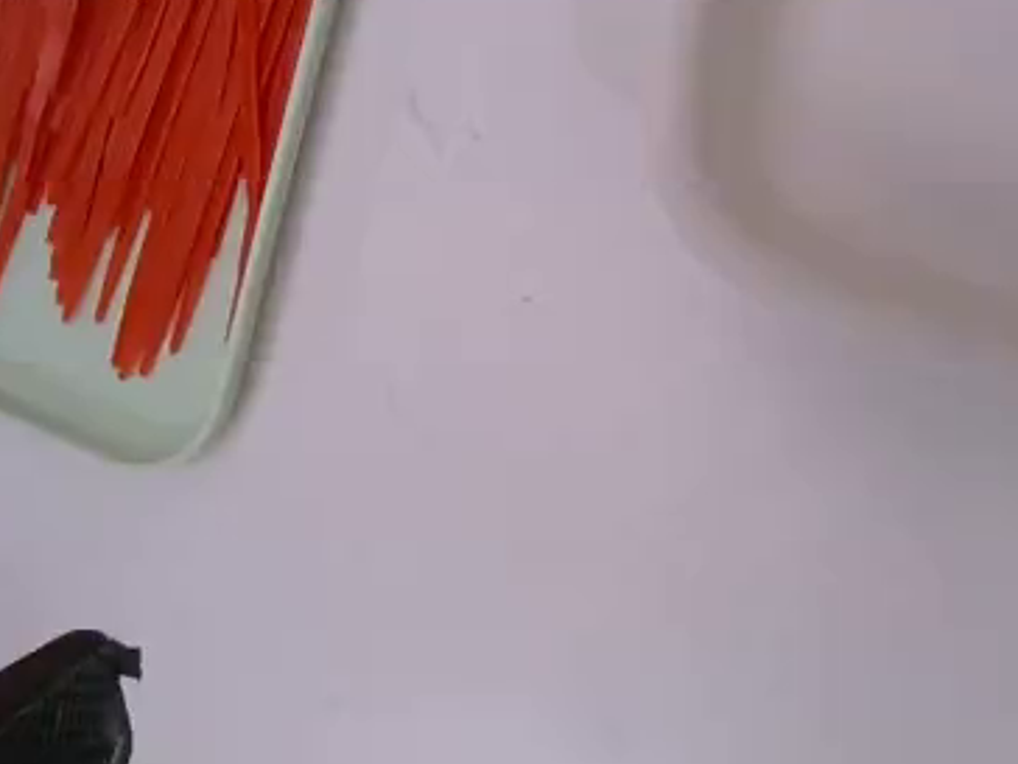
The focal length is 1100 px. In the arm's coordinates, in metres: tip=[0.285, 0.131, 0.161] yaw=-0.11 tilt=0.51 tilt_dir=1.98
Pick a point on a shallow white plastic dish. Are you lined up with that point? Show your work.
Shallow white plastic dish: at (9, 354)
Going straight down, the gripper lands at: (859, 407)
Error right in the image ≈ -0.271 m
Error up in the image ≈ 0.010 m
Image right, in the arm's axes = (cos(yaw), sin(yaw)) = (cos(-0.11), sin(-0.11)) = (0.994, -0.110)
Image up, in the arm's axes = (-sin(yaw), cos(yaw)) = (0.110, 0.994)
Move = error right * image right + error up * image up = -0.271 * (0.994, -0.110) + 0.010 * (0.110, 0.994) = (-0.268, 0.040) m
Goal = tip + move = (0.285, 0.131) + (-0.268, 0.040) = (0.017, 0.171) m
Distance to move = sqrt((-0.268)^2 + 0.040^2) = 0.271 m
Lined up (within 0.02 m)? 0.271 >= 0.02, so no
